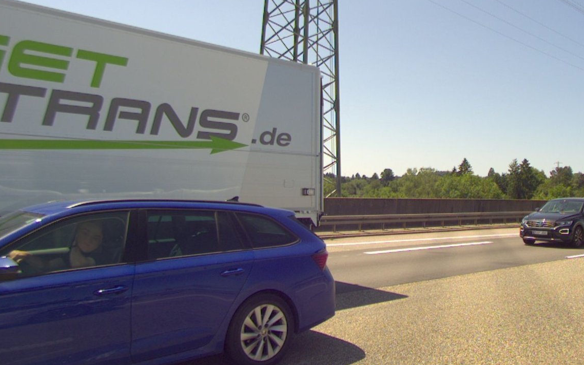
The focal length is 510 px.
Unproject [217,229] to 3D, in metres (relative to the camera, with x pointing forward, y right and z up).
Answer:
(4.44, -0.63, -0.39)

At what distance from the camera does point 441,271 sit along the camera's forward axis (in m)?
9.99

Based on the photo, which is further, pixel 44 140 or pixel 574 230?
pixel 574 230

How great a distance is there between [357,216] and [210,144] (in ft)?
42.1

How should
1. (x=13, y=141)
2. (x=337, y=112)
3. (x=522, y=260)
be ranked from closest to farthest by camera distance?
(x=13, y=141) < (x=522, y=260) < (x=337, y=112)

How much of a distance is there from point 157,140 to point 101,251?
3.36m

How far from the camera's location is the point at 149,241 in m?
4.02

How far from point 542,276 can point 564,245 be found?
23.8 ft

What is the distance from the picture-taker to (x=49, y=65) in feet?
21.1

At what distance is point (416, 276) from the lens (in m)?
9.29

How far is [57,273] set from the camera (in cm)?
359

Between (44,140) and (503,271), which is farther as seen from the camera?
(503,271)

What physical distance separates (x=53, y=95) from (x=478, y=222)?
905 inches

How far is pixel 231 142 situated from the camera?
780 centimetres

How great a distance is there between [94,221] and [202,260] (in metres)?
0.86

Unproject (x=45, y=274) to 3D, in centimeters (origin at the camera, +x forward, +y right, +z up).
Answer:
(354, -162, -59)

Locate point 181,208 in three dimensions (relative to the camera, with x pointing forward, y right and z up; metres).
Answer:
(4.34, -0.90, -0.21)

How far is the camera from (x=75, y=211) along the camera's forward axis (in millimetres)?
3870

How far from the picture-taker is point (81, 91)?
661cm

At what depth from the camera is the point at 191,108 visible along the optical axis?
7.44m

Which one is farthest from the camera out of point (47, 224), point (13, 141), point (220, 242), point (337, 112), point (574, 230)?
point (337, 112)

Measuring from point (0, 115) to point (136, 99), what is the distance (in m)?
1.55

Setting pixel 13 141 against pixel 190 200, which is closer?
pixel 190 200
